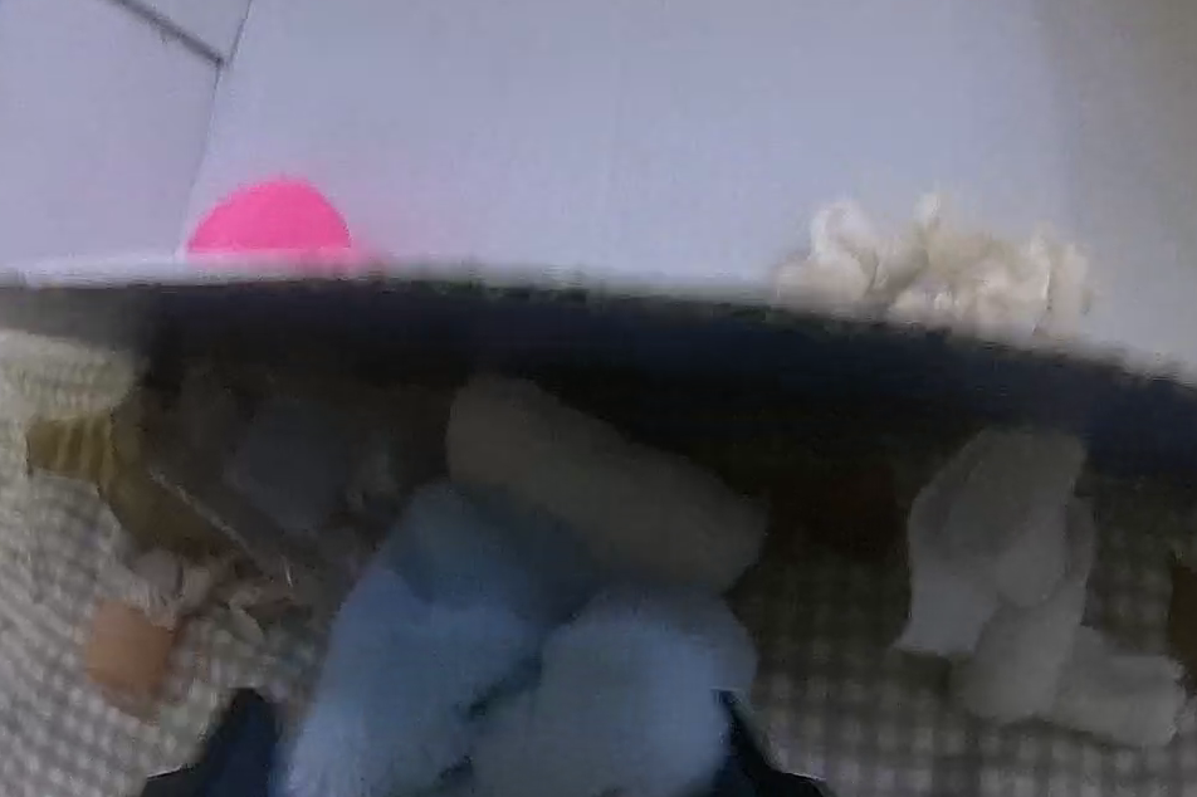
If a banner gradually covered the image from the top down, which of the pink heart-shaped soft toy at (270, 223) or the grey roll at (604, 480) would be hidden first? Answer: the pink heart-shaped soft toy
If air were blown at the pink heart-shaped soft toy at (270, 223) from the photo's middle outward, which way would the pink heart-shaped soft toy at (270, 223) be pushed, left or right? Answer: left
Turned a quarter turn clockwise, would the cream scrunchie at (943, 263) sit above the grey roll at (604, 480) in the picture? Answer: no
In which direction, leftward or rightward from the camera, would a sideways sweep of the pink heart-shaped soft toy at (270, 223) bring it into contact with the grey roll at (604, 480)? Answer: rightward
If you slide a card upward over the picture from the bottom, which of the pink heart-shaped soft toy at (270, 223) or the grey roll at (604, 480) disappears later? Answer: the pink heart-shaped soft toy
